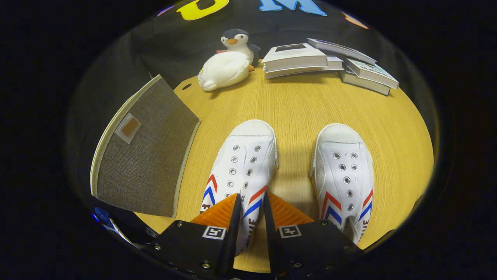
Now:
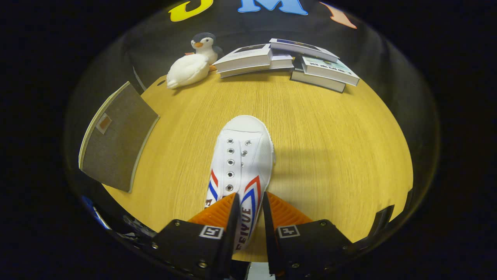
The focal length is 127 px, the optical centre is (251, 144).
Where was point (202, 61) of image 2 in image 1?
[244, 59]
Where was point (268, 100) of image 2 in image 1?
[336, 104]
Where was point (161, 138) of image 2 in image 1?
[211, 149]
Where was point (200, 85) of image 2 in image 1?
[244, 87]
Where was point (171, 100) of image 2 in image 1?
[212, 104]
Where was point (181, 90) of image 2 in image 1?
[219, 93]
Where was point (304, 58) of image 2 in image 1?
[350, 60]
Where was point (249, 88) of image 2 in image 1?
[310, 90]
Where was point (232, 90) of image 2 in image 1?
[291, 91]
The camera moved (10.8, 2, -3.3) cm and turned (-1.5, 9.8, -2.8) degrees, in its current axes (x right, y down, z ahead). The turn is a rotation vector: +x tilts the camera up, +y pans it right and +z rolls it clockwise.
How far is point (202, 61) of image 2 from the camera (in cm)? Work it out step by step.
Match in image 1: (244, 59)
Lens distortion: too large to triangulate
Estimated depth ≈ 32.0 cm
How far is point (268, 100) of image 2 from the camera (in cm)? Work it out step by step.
Match in image 1: (336, 104)
Lens distortion: too large to triangulate
Estimated depth ≈ 27.3 cm
